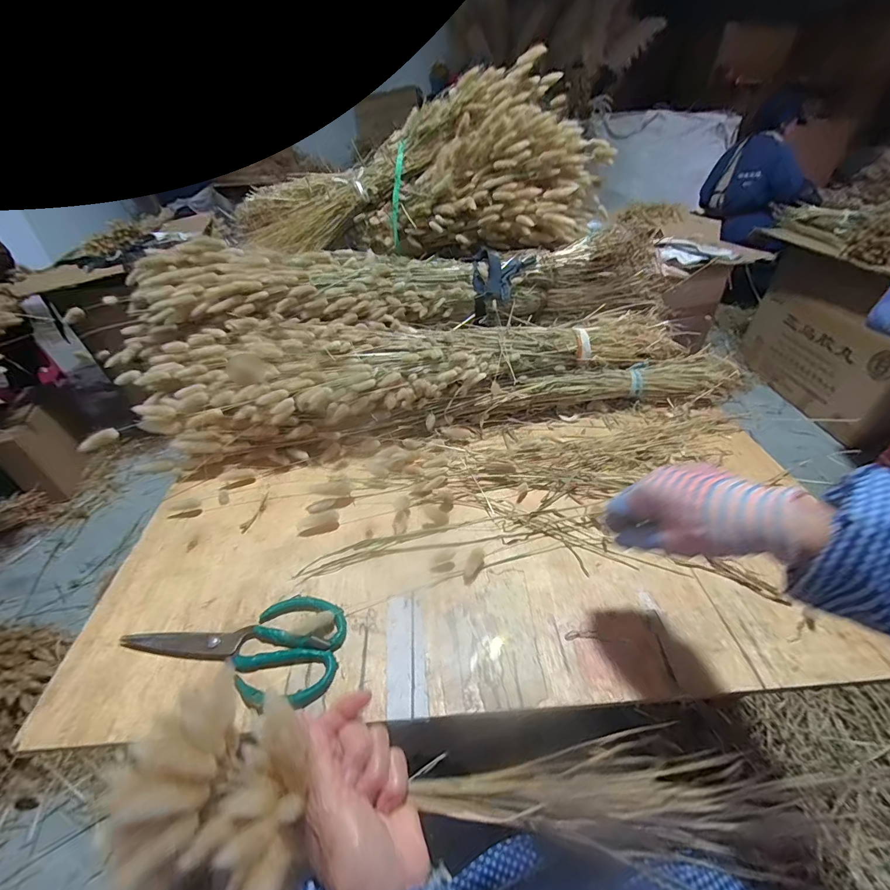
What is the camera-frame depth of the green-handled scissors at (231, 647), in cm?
42.2
